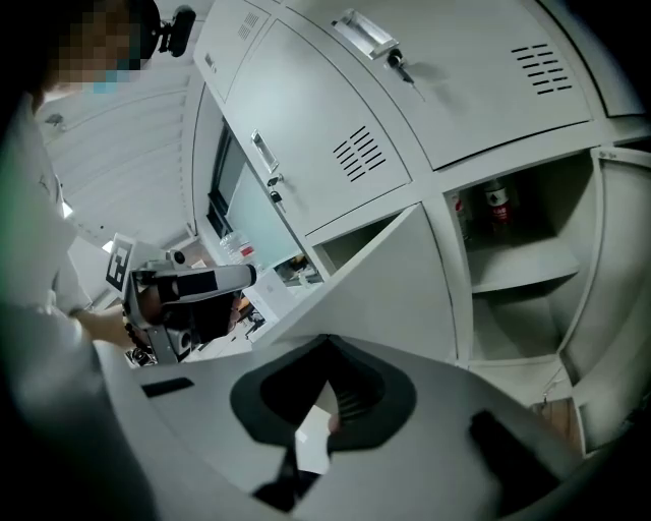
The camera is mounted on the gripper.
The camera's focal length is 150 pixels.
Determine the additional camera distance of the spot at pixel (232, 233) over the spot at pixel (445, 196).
1.10 metres

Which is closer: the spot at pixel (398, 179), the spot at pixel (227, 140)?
the spot at pixel (398, 179)

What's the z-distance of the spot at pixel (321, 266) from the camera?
0.39 metres

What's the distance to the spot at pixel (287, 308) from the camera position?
1.35 metres

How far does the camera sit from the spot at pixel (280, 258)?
2.11 metres

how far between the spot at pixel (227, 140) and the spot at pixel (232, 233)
1.36 metres

